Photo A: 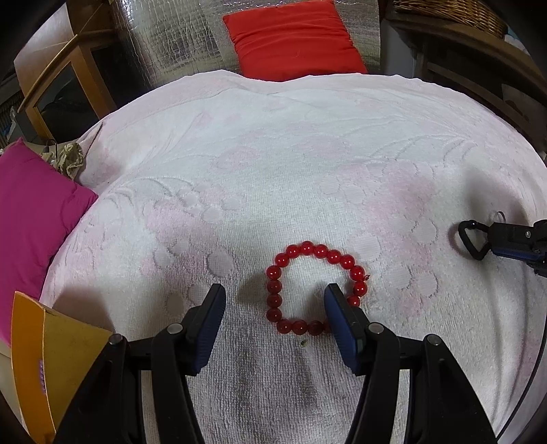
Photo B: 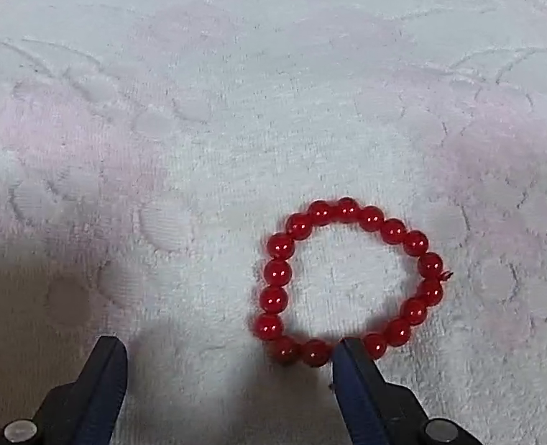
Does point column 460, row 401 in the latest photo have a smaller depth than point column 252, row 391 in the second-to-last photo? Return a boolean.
false
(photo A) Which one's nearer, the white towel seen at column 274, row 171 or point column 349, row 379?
point column 349, row 379
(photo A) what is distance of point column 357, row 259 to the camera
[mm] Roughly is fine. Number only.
124
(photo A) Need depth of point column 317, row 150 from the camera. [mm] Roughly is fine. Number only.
186
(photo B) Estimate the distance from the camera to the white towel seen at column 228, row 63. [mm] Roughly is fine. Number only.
189
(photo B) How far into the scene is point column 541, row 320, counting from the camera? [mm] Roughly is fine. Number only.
139
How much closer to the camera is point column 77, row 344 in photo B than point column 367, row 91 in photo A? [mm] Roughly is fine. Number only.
155
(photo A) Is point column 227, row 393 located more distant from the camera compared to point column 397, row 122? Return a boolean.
false
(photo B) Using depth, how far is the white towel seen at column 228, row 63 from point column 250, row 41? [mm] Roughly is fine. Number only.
22
